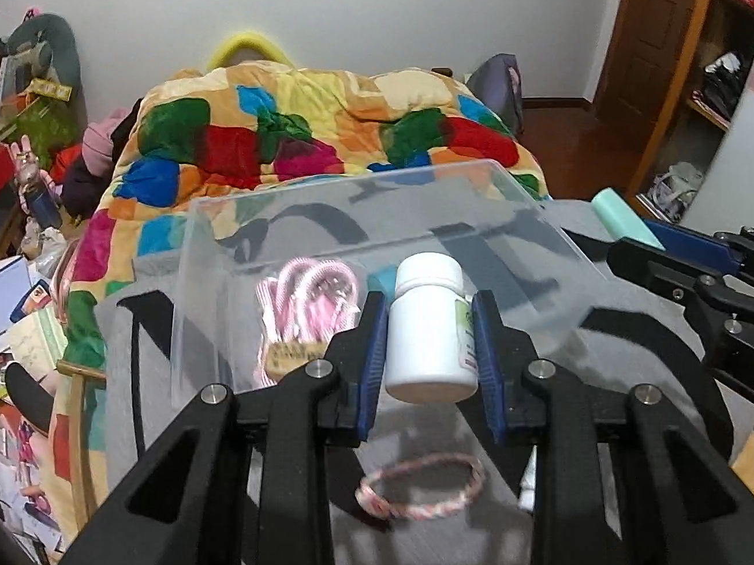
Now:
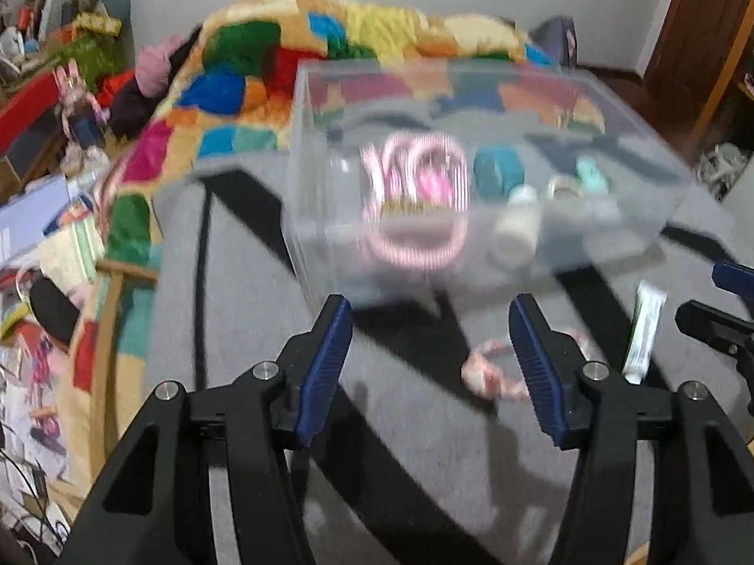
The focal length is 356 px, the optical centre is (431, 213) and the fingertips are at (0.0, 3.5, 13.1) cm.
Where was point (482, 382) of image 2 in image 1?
[371, 508]
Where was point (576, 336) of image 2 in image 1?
[472, 456]
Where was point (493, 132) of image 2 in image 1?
[407, 220]
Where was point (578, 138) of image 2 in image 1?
[493, 223]
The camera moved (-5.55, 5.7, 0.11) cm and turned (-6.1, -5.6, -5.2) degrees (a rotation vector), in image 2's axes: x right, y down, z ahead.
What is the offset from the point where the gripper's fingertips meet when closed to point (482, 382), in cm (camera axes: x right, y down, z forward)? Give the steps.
Match in image 1: (371, 508)
Lens distortion: too large to triangulate
Depth by eye ≈ 15.8 cm
Right of the camera ≈ 2.4 cm
Down from the camera ≈ 8.2 cm
From the fingertips = (right, down, depth) - fingertips = (2.4, 8.2, 15.8) - (0.0, 3.5, 13.1) = (2.4, 4.7, 2.7) cm
Between the fingers? no
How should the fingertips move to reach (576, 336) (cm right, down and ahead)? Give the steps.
Match in image 1: (472, 456)
Lens distortion: too large to triangulate
Depth by eye ≈ 18.9 cm
Right of the camera ≈ 8.6 cm
Down from the camera ≈ 7.3 cm
From the fingertips = (right, down, depth) - fingertips = (8.6, 7.3, 18.9) - (0.0, 3.5, 13.1) = (8.6, 3.8, 5.8) cm
Between the fingers? no
